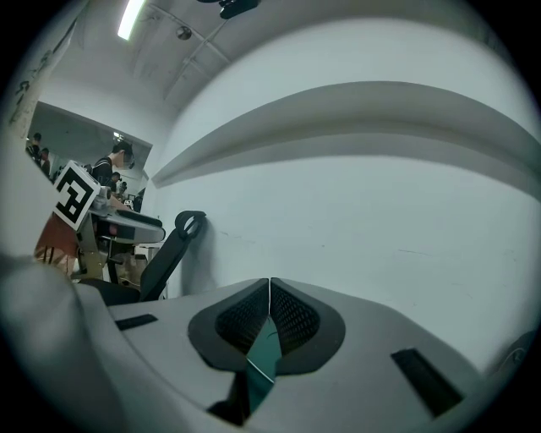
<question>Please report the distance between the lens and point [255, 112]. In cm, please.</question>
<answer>approx. 41.3 centimetres</answer>
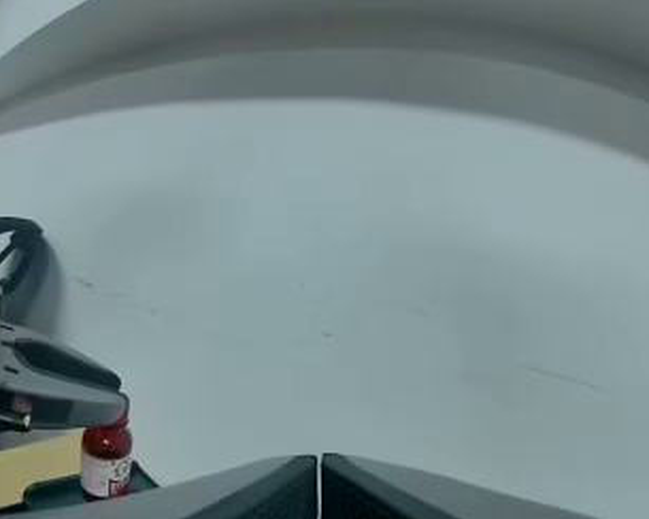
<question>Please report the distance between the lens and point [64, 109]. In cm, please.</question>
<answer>approx. 64.3 centimetres</answer>
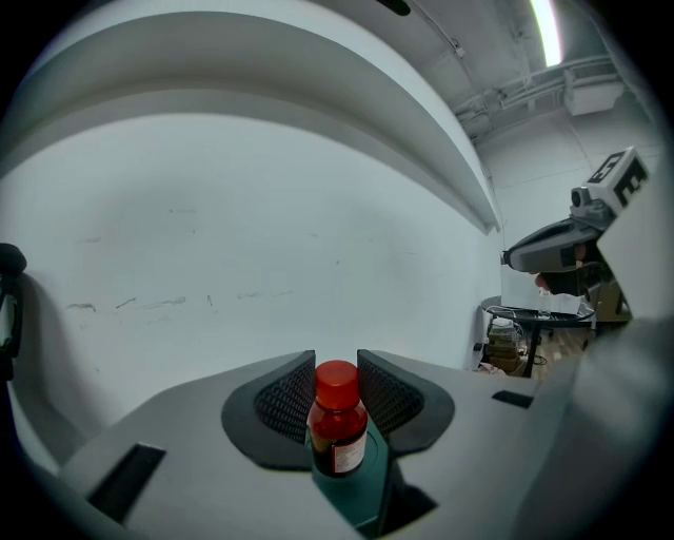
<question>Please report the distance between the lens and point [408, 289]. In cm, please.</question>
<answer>approx. 42.3 centimetres</answer>
